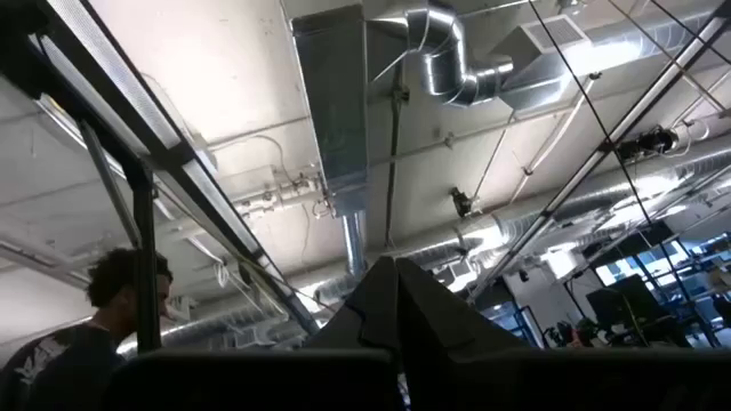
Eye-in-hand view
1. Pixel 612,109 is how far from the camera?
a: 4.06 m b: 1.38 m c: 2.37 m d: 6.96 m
c
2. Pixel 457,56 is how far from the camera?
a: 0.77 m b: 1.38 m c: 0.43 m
b
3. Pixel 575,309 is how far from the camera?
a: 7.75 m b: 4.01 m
b
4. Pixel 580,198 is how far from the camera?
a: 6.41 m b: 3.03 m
b
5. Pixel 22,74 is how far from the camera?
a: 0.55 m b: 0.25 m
a
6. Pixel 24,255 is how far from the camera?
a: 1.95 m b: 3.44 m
a
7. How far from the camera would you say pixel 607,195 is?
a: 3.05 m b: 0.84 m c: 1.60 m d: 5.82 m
a
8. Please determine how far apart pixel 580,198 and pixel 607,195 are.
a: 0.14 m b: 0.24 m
b
